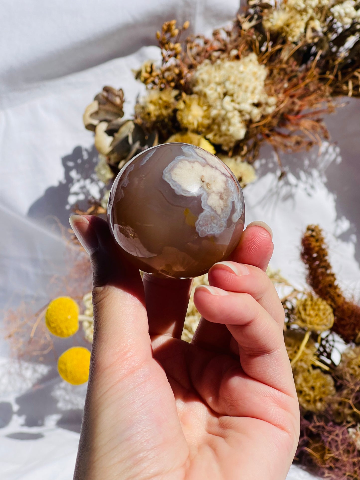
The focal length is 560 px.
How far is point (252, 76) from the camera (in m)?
0.317
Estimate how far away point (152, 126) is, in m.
0.351
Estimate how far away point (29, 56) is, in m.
0.396
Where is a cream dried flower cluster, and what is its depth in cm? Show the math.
Pixel: (232, 97)
Edge pixels: (221, 146), (241, 58)
Size in pixels = sqrt((241 - 221)**2 + (146 - 58)**2) = 90 px
Physical size ~ 5.2 cm
Depth = focal length * physical size / size in pixels = 560 * 5.2 / 90 = 32.4 cm
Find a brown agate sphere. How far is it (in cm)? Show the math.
Pixel: (176, 210)
Edge pixels: (111, 189), (242, 232)
Size in pixels = sqrt((242 - 111)**2 + (232 - 189)**2) = 138 px
Physical size ~ 5.5 cm
Depth = focal length * physical size / size in pixels = 560 * 5.5 / 138 = 22.3 cm
